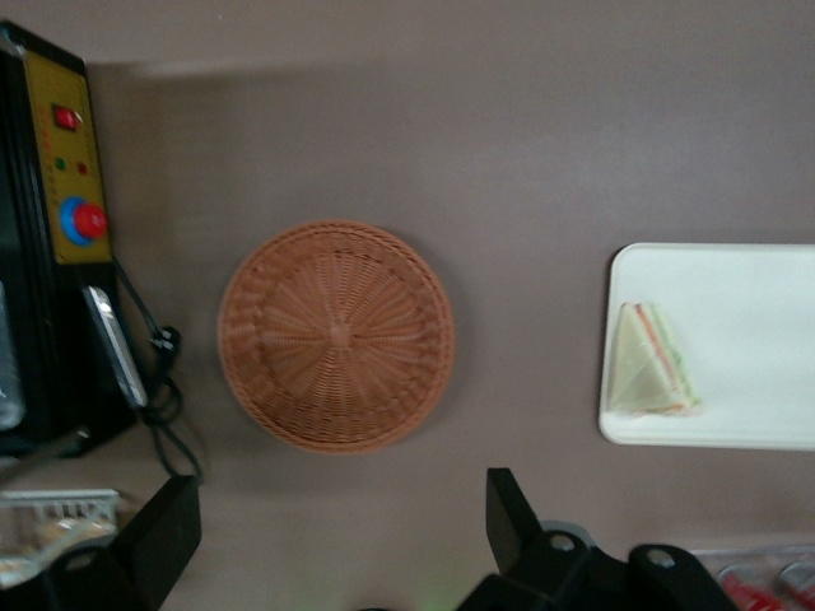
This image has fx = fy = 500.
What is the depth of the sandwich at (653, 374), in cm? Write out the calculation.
Actual size ≈ 14.6 cm
Edge pixels: (653, 304), (653, 414)
Apparent size = 414 - 304 = 110 px
Distance = focal length · actual size / apparent size = 500 · 14.6 / 110 = 66.4 cm
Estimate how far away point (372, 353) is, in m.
0.65
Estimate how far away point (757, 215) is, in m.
0.61
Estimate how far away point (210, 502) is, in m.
0.71
